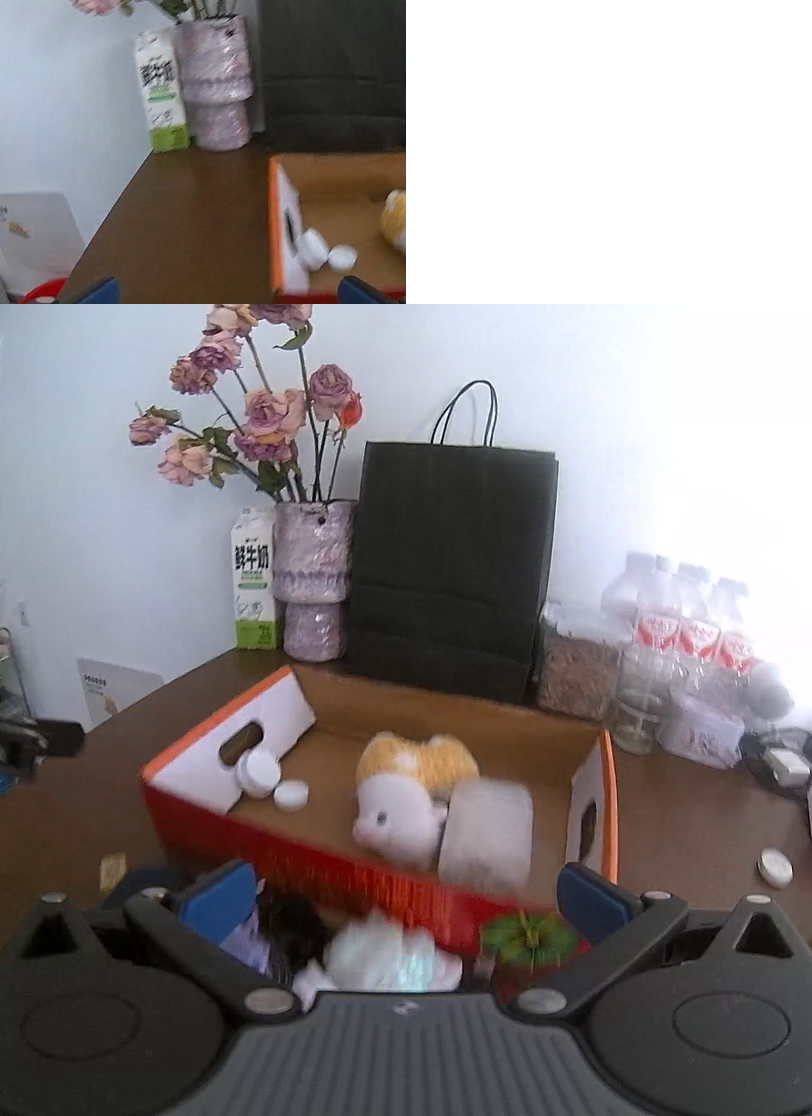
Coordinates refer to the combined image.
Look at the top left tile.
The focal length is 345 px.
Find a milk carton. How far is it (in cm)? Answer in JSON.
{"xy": [161, 91], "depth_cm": 60.4}
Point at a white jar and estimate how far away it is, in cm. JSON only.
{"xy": [313, 248], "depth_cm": 33.5}
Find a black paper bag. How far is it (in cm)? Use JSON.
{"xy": [332, 57], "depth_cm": 52.0}
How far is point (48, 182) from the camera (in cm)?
88.1
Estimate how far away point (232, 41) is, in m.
0.526
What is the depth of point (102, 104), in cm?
73.6
